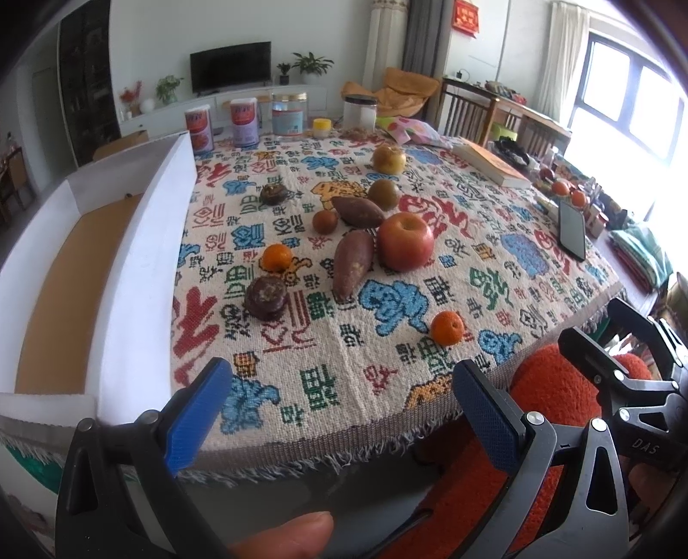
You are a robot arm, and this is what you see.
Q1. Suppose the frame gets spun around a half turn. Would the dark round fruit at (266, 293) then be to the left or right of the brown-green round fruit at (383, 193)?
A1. right

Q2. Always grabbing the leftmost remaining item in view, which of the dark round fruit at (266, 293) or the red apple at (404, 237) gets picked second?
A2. the red apple

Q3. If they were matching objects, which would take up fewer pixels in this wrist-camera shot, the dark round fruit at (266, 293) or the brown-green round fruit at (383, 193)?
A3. the brown-green round fruit

